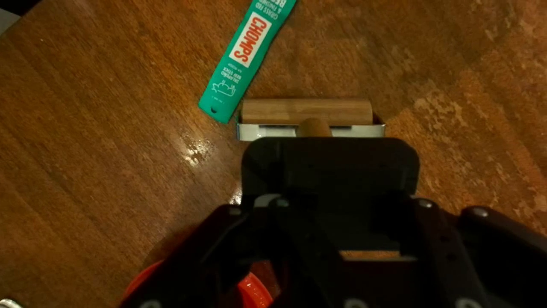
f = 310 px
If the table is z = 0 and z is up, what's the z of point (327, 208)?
17.9 cm.
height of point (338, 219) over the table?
17.9 cm.
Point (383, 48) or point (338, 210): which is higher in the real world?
Point (338, 210).
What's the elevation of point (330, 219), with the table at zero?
17.9 cm.
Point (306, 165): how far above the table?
17.9 cm.
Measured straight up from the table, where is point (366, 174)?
18.1 cm.
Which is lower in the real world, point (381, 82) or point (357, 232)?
Point (381, 82).
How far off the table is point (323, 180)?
18.0 cm.
